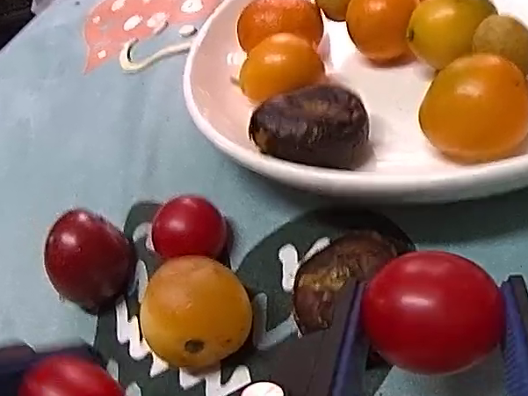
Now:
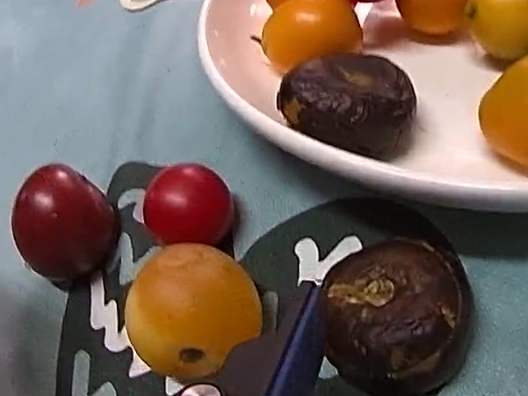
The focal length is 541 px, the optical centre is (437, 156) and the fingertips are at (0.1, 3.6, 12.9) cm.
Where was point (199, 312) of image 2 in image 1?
[195, 306]
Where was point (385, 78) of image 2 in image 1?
[337, 102]
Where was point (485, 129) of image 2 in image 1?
[425, 132]
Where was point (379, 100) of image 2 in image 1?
[332, 121]
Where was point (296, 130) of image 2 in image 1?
[268, 156]
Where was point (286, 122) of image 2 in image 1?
[259, 151]
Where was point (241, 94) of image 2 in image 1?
[221, 132]
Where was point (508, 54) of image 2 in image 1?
[448, 65]
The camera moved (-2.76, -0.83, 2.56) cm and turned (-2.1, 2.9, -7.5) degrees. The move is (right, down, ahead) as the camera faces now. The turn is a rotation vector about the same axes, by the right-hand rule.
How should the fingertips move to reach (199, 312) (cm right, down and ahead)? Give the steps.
In image 1: (195, 306)
Lens distortion: large, but it mostly cancels out here
Without the rotation = (195, 306) rotated by (2.1, -2.9, 7.5) degrees = (147, 253)
Shift in y = 253 - 312 = -59 px
Pixels from centre = 253 - 156 = 97 px
Depth = (focal length * move down - pixels from centre * move ahead) / shift = (541 * (-0.83) - 97 * 2.56) / (-59) = (-449.03 - 248.32) / (-59) = -697.35 / (-59) = 11.8 cm
Right of the camera ~ -5.8 cm
Down from the camera ~ 3.7 cm
From the fingertips = (right, down, depth) - fingertips = (-5.8, 3.7, 11.8) - (0.1, 3.6, 12.9) = (-5.9, 0.1, -1.1) cm
Between the fingers? no
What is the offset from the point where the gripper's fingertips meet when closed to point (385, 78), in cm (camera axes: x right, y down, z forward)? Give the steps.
In image 1: (337, 102)
Lens distortion: small
Without the rotation = (337, 102) rotated by (2.1, -2.9, 7.5) degrees = (317, 67)
Shift in x = 317 - 385 = -68 px
Pixels from centre = 317 - 437 = -120 px
Depth = (focal length * move right - pixels from centre * move ahead) / shift = (541 * (-2.76) - (-120) * 2.56) / (-68) = (-1493.16 - (-307.2)) / (-68) = -1185.96 / (-68) = 17.4 cm
Right of the camera = (x - centre x) * depth / focal length = (385 - 437) * 17.4 / 541 = -1.7 cm
Down from the camera = (y - centre y) * depth / focal length = (78 - 156) * 17.4 / 541 = -2.5 cm
From the fingertips = (right, down, depth) - fingertips = (-1.7, -2.5, 17.4) - (0.1, 3.6, 12.9) = (-1.8, -6.1, 4.5) cm
Between the fingers? no
